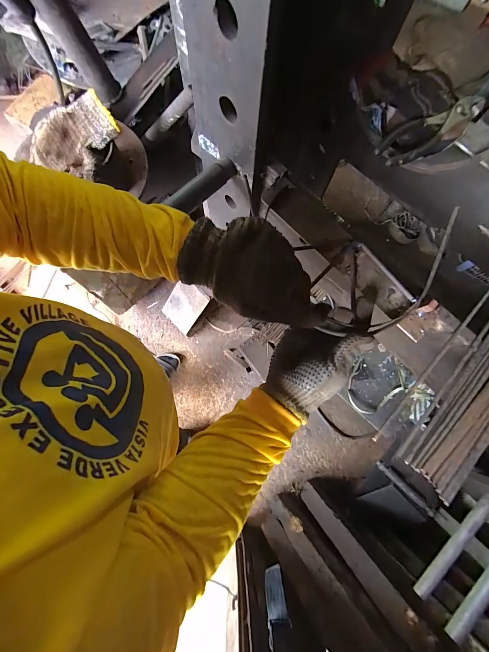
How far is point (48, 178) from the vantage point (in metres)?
0.28

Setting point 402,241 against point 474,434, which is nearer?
point 474,434

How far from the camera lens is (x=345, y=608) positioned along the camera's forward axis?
766 mm

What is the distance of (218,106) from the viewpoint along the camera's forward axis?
384mm

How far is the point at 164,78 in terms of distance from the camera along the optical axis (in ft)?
1.94

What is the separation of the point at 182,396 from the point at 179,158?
37.00 inches

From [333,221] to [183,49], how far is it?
379 mm

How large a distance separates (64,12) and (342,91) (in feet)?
1.54

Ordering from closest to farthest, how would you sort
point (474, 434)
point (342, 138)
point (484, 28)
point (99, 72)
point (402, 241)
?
point (474, 434) < point (99, 72) < point (342, 138) < point (402, 241) < point (484, 28)

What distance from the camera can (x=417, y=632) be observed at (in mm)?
644

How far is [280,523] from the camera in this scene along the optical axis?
3.608 feet

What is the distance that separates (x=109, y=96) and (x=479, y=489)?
1.10 meters

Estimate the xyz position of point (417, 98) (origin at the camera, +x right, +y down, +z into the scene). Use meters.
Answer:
(0.250, -0.329, 0.419)

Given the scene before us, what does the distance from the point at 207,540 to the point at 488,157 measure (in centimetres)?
60.2

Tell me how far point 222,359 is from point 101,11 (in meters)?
1.12

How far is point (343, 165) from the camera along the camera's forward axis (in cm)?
151.2

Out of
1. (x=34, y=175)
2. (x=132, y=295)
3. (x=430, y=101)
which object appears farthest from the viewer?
(x=132, y=295)

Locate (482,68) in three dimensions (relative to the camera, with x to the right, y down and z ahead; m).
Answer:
(1.410, -1.525, 1.719)

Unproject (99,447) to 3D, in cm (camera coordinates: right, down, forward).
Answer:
(-11.6, 9.7, 23.4)

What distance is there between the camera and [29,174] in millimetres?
270

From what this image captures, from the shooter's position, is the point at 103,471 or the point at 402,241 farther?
the point at 402,241

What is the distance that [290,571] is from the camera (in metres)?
0.95

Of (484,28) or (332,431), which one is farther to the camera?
(484,28)
